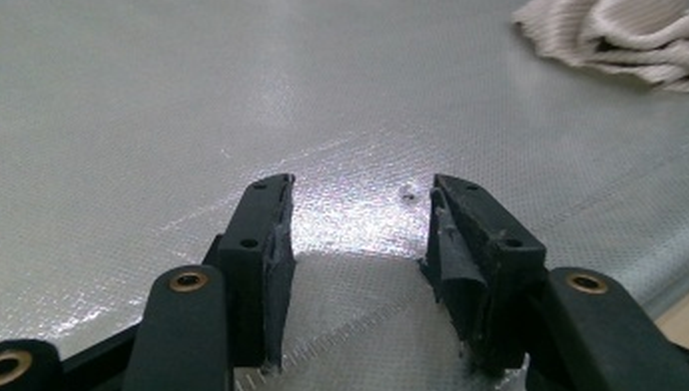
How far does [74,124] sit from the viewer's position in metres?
0.20

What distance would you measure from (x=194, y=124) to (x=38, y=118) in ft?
0.24

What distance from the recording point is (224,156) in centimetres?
18.8

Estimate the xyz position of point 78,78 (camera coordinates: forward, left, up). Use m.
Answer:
(0.218, 0.138, 0.061)

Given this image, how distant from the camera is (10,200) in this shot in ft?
0.54

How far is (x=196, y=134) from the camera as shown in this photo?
19.6 centimetres

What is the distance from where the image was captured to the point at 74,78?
8.56 inches

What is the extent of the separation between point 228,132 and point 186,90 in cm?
4.0

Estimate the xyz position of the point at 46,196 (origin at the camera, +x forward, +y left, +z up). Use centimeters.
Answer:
(16.8, 11.9, 0.0)

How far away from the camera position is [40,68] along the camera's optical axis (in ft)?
0.72

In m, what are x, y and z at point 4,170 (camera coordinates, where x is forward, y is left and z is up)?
(0.175, 0.143, 0.011)

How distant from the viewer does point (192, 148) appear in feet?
0.62

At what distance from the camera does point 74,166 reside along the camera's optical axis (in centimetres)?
17.9

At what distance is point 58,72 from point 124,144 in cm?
7.3

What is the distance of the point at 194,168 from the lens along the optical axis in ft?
0.60
